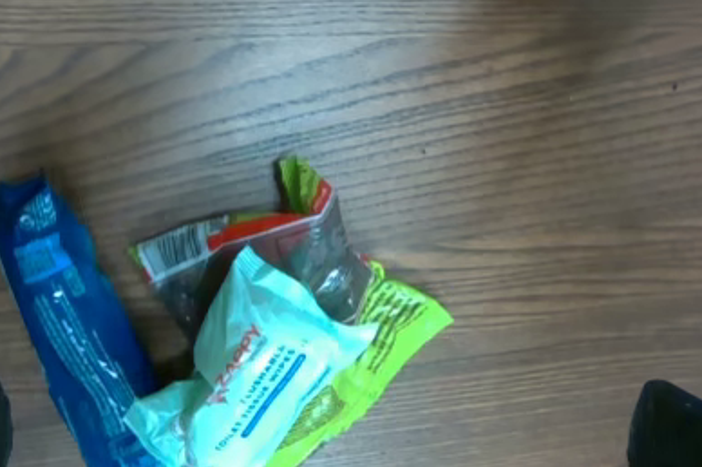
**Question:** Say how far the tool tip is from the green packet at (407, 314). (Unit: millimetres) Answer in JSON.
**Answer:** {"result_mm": 257}

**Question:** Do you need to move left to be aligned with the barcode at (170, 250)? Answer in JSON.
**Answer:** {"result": true}

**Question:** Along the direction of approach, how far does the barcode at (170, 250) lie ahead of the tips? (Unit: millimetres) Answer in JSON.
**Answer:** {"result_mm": 193}

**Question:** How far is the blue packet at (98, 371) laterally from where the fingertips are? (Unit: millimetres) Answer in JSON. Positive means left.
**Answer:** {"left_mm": 103}

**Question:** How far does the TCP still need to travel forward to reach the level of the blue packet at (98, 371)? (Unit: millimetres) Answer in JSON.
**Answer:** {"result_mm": 149}

